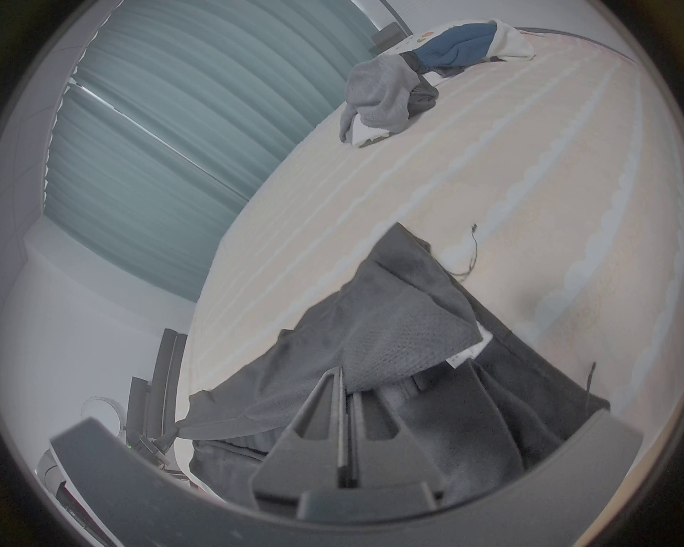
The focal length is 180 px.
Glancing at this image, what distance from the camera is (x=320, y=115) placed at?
1074mm

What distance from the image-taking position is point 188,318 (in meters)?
1.860

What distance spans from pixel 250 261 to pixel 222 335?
201mm

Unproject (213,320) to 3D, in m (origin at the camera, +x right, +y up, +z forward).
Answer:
(-0.394, -0.145, 0.488)

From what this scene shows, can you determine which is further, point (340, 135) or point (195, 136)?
point (195, 136)

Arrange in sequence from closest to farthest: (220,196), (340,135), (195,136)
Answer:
(340,135), (195,136), (220,196)

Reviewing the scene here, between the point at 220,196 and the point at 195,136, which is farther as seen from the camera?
the point at 220,196

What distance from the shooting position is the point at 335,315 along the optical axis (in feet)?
0.490

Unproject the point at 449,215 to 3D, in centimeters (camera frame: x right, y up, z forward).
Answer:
(9.5, 5.1, 14.5)

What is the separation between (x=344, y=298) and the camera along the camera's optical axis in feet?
0.489

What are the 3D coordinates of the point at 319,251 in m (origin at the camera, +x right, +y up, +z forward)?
(-0.031, 0.030, 0.248)

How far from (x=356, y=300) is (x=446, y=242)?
87 millimetres

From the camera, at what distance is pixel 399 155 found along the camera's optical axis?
0.758ft

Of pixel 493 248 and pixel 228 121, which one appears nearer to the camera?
pixel 493 248

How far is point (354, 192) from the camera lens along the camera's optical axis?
0.260 metres

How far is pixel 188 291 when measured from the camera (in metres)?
1.911

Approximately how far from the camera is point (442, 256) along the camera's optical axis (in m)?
0.135

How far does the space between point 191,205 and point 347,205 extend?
1.717 metres

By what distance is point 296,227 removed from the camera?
34.2cm

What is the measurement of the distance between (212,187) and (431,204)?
5.490 feet

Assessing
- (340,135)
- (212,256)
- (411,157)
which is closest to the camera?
(411,157)

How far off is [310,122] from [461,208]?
56.79 inches

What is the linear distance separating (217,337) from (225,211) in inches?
54.49
